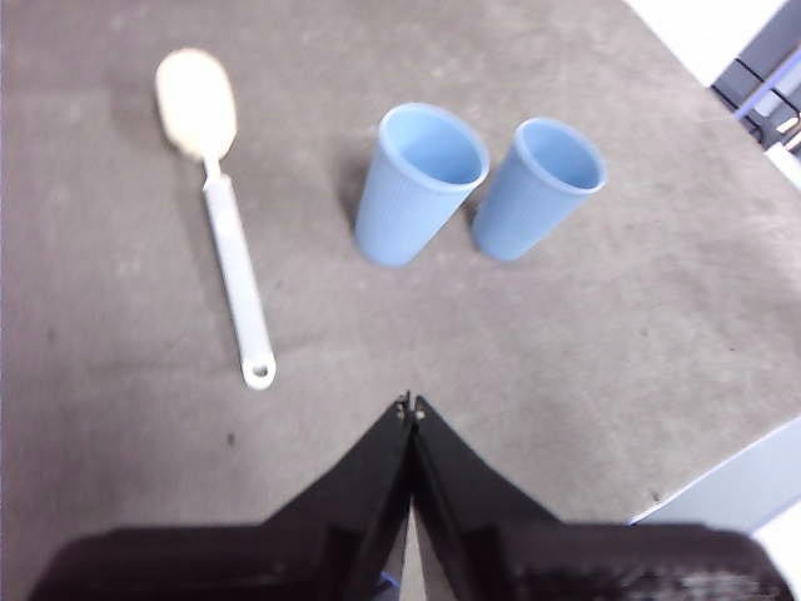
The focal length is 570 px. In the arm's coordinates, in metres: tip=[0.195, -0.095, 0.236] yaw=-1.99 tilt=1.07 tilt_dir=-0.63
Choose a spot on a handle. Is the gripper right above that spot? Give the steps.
Handle: at (257, 356)
Where the gripper would land: below the image
Offset right in the image: about -0.026 m
Offset up in the image: about 0.143 m
Image right, in the arm's axes = (cos(yaw), sin(yaw)) = (cos(-1.99), sin(-1.99)) = (-0.407, -0.913)
Image up, in the arm's axes = (-sin(yaw), cos(yaw)) = (0.913, -0.407)
Move = offset right * image right + offset up * image up = -0.026 * (-0.407, -0.913) + 0.143 * (0.913, -0.407) = (0.141, -0.034) m
Target = tip + move = (0.195, -0.095) + (0.141, -0.034) = (0.336, -0.129) m
Distance to move = sqrt(0.141^2 + (-0.034)^2) = 0.145 m
Lined up (within 0.02 m)? 0.145 >= 0.02, so no
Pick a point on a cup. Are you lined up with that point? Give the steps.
Cup: at (429, 163)
Where the gripper would land: below the image
Offset right in the image: about 0.076 m
Offset up in the image: about 0.313 m
Image right, in the arm's axes = (cos(yaw), sin(yaw)) = (cos(-1.99), sin(-1.99)) = (-0.407, -0.913)
Image up, in the arm's axes = (-sin(yaw), cos(yaw)) = (0.913, -0.407)
Move = offset right * image right + offset up * image up = 0.076 * (-0.407, -0.913) + 0.313 * (0.913, -0.407) = (0.255, -0.197) m
Target = tip + move = (0.195, -0.095) + (0.255, -0.197) = (0.450, -0.292) m
Distance to move = sqrt(0.255^2 + (-0.197)^2) = 0.322 m
Lined up (within 0.02 m)? 0.322 >= 0.02, so no
